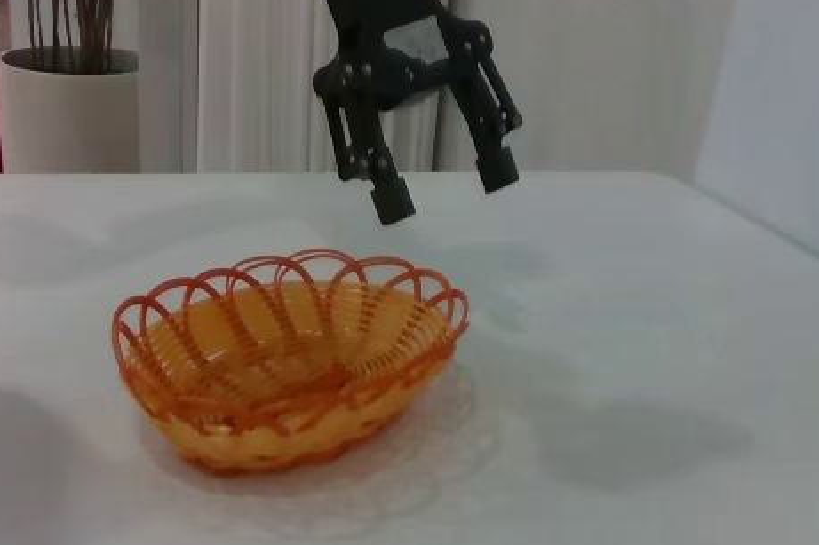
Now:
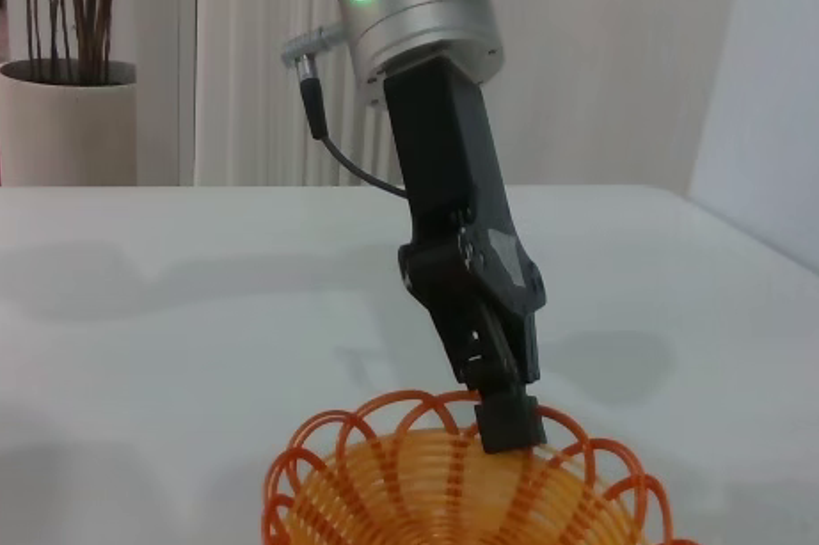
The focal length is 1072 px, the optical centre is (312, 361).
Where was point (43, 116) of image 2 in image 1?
[45, 104]
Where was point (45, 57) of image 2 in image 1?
[47, 45]
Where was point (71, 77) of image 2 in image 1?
[74, 65]
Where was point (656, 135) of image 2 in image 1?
[659, 121]
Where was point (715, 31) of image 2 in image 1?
[718, 15]
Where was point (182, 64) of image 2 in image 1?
[184, 52]
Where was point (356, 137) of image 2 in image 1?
hidden
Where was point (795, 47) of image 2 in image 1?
[797, 31]
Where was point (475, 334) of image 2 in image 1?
moved
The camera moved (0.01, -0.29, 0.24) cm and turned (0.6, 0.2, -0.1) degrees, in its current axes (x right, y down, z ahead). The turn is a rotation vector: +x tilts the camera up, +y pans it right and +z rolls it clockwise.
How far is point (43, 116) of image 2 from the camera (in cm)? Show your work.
In image 1: (45, 104)
Lens distortion: small
With the camera's turn undone = (45, 104) rotated by (-0.6, -0.2, 0.1) degrees = (42, 115)
Parallax in x = 42 - 43 = -1 px, too small to triangulate
Depth ≈ 249.5 cm
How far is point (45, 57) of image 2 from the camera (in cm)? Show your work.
In image 1: (47, 45)
Lens distortion: small
With the camera's turn undone = (47, 45) rotated by (-0.6, -0.2, 0.1) degrees = (44, 56)
Parallax in x = 44 - 45 = -1 px, too small to triangulate
Depth ≈ 274.9 cm
